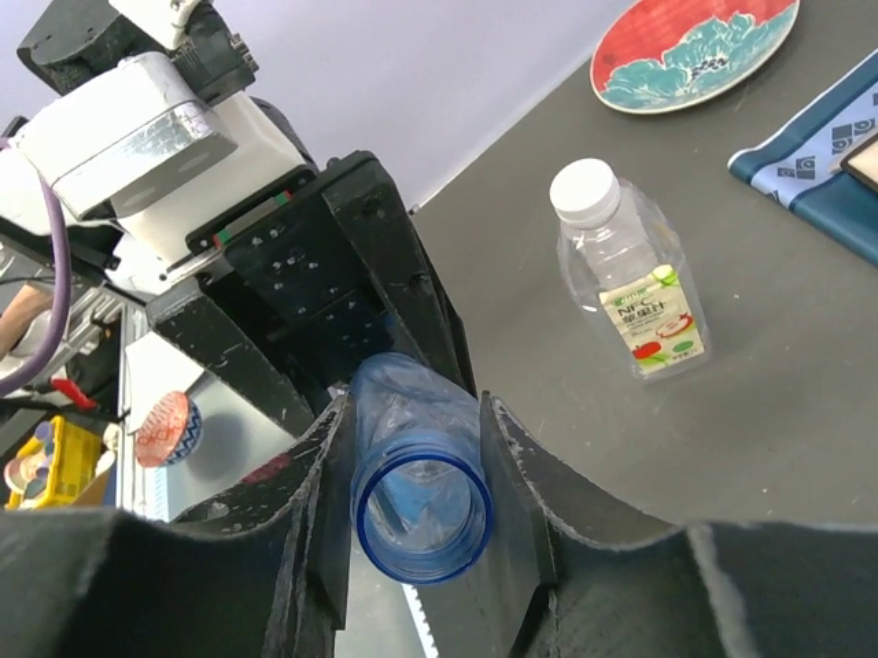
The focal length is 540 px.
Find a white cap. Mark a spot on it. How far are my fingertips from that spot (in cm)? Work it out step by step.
Where the fingertips would meet: at (425, 406), depth ≈ 14.9 cm
White cap: at (583, 192), depth ≈ 32.3 cm
Ahead = object depth − fingertip depth = 32.3 − 14.9 = 17.4 cm
Right of the fingertips ≈ 9.1 cm
Down from the fingertips ≈ -10.5 cm
Total distance = √(ahead² + right² + down²) = √(17.4² + 9.1² + (-10.5)²) = 22.3 cm
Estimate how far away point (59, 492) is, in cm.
219.8
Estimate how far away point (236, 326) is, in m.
0.179
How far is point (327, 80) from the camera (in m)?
0.682
